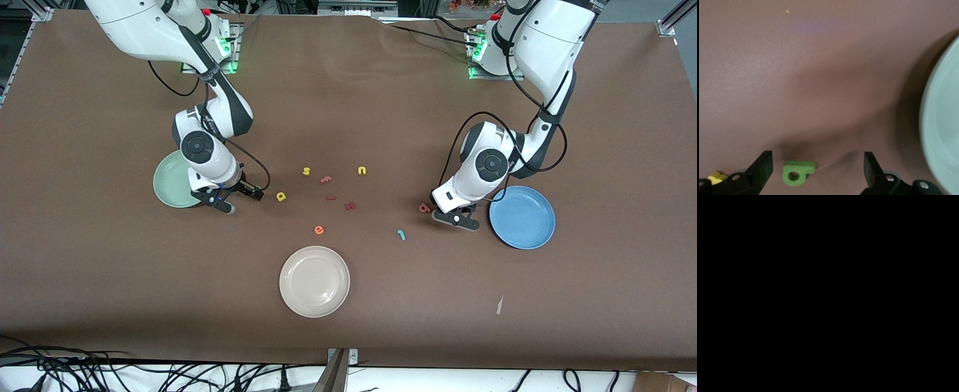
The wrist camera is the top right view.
Up or down, and how much, to bring the fingers in line with the green letter @ (796, 172) in the wrist camera picture? (Unit: cm) Say it as you would aloud.
=> two centimetres down
What direction, left or right, puts the gripper in line with the green plate @ (942, 134)?
=> right
Can you tell how far the green plate @ (942, 134) is from the camera? (Unit: cm) Say it as you would aloud.
=> fifteen centimetres
